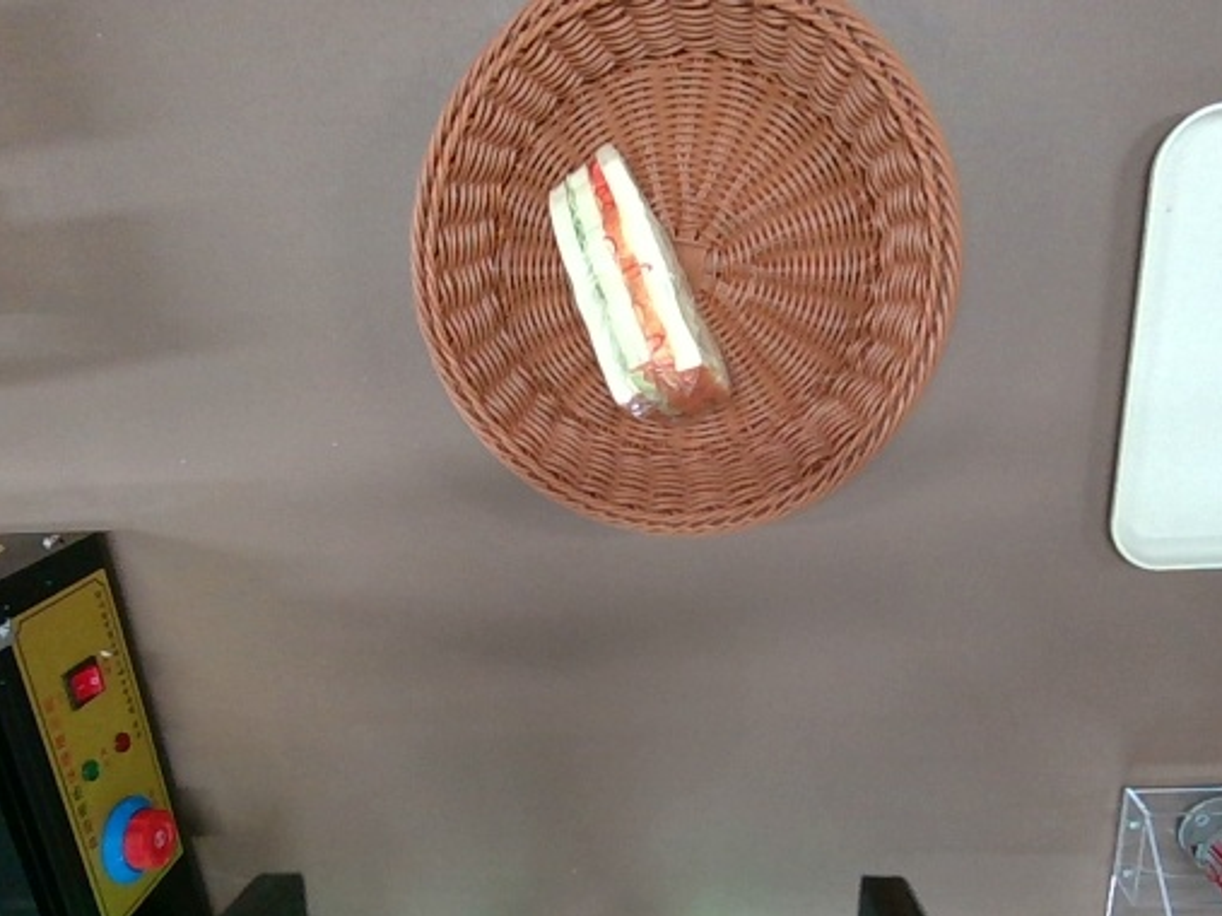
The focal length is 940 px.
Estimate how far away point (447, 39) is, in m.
0.515
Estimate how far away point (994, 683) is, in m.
0.637
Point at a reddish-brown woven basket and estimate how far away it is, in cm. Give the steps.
Pixel: (774, 131)
Endpoints: (415, 266), (958, 266)
Size in the image = 958 - 415 = 543 px
Actual size: about 28.9 cm
Distance = focal length * actual size / size in the image = 940 * 28.9 / 543 = 50.0 cm
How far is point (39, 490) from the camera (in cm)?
62.4
